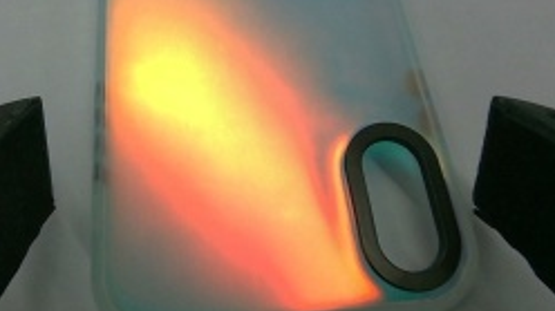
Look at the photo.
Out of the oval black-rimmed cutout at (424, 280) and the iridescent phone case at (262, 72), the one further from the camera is the iridescent phone case.
